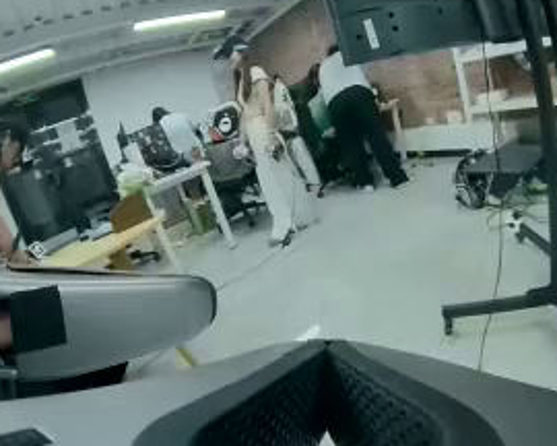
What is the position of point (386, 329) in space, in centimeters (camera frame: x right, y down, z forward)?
(44.3, 45.8, 124.1)

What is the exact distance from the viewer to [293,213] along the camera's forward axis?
8.197 feet

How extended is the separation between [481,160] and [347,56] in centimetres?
67.1

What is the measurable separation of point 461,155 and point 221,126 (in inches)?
102.32

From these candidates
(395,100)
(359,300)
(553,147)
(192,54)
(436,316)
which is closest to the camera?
(553,147)

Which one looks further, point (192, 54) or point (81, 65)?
point (192, 54)

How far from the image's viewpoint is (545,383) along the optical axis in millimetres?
704

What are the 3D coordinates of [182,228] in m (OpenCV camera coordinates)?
(-1.039, 0.064, 3.391)

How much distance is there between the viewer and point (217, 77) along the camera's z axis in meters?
5.195

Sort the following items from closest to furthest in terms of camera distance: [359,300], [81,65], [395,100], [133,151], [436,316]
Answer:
[436,316] → [359,300] → [133,151] → [395,100] → [81,65]

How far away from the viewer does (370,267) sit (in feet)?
5.631

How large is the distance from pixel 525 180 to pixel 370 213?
1189mm

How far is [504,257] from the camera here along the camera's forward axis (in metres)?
1.303

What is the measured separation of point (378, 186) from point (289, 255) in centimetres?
127.2

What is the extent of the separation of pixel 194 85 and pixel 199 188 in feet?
8.576

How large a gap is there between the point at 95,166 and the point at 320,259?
4.270 metres

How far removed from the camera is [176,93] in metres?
4.972

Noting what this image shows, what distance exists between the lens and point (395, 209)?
231.7 centimetres

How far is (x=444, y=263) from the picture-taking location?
1479 mm

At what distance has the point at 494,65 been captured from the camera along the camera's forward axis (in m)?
2.217

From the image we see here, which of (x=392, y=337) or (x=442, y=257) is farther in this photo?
(x=442, y=257)

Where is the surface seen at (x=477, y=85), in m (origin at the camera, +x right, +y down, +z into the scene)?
(1.899, -1.313, 2.429)

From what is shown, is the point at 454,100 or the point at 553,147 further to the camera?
the point at 454,100
